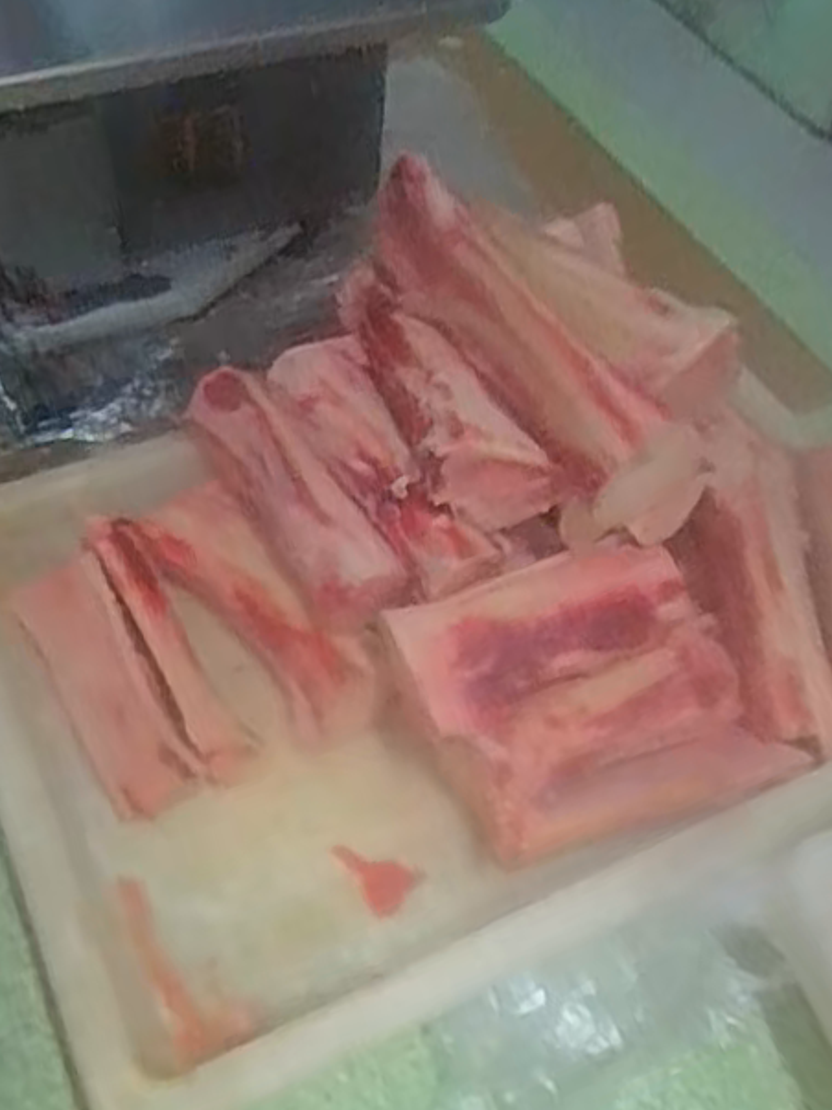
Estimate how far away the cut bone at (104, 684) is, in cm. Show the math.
Edges: (46, 573), (165, 810)
Physical span: about 16.9 cm
Span in pixels = sqrt((165 - 46)^2 + (810 - 573)^2) = 265 px
Focal length: about 1120 px
Depth = focal length * physical span / span in pixels = 1120 * 16.9 / 265 = 71.4 cm
